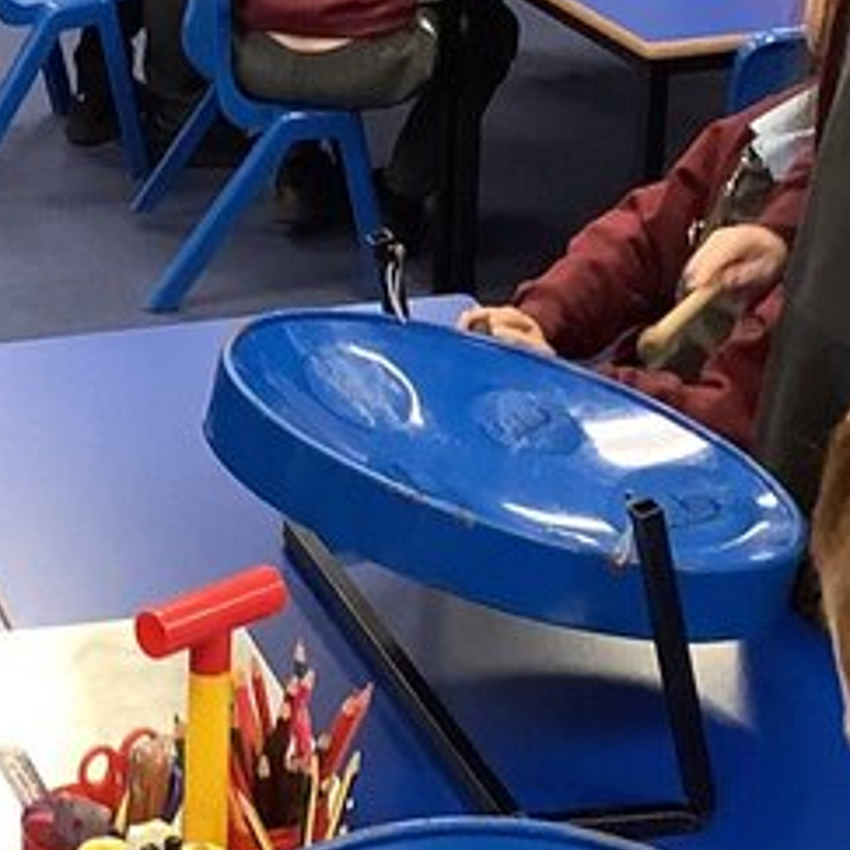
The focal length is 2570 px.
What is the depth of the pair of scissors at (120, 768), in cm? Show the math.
Edges: (72, 787), (167, 787)
Real span across the view: about 5.7 cm
Span in pixels = 167 - 72 = 95 px
Distance = focal length * real span / span in pixels = 2570 * 5.7 / 95 = 154.2 cm
